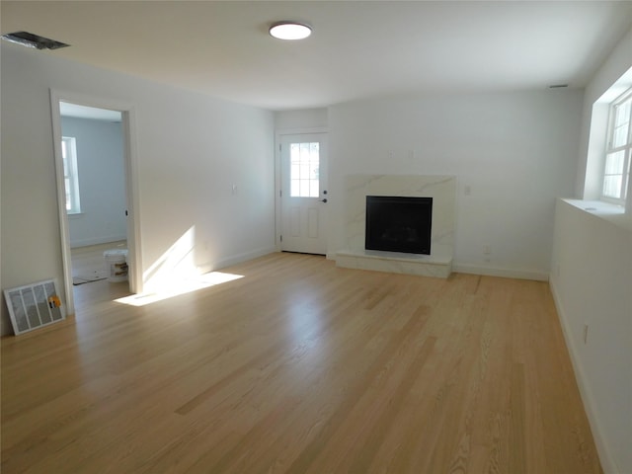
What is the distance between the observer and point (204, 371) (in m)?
2.75

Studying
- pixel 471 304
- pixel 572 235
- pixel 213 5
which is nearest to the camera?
pixel 213 5

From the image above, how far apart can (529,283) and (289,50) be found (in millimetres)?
4006

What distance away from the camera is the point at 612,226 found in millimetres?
2043

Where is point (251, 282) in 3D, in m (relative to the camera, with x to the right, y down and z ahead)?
(-0.83, 0.59, 5.07)

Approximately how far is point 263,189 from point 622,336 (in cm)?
563

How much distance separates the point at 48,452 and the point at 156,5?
8.35ft

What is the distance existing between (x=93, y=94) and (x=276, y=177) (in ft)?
11.2

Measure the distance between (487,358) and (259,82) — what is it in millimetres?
3626

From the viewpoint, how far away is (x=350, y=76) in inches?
165

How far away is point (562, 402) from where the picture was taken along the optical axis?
7.86 feet

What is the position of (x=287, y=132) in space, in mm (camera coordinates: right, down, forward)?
(-478, -1770, 6750)

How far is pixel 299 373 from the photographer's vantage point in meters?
2.73

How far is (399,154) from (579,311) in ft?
11.3

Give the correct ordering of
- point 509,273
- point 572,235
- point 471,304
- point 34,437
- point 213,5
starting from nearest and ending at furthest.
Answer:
1. point 34,437
2. point 213,5
3. point 572,235
4. point 471,304
5. point 509,273

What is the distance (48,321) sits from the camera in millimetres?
3613

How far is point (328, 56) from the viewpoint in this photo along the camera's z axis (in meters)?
3.46

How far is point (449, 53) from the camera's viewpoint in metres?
3.37

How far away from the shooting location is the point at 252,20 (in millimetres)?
2662

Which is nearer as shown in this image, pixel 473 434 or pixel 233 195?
pixel 473 434

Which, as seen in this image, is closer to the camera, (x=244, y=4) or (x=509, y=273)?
(x=244, y=4)

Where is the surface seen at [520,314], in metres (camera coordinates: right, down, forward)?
(2.02, 0.76, 3.92)

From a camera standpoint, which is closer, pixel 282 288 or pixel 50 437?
pixel 50 437
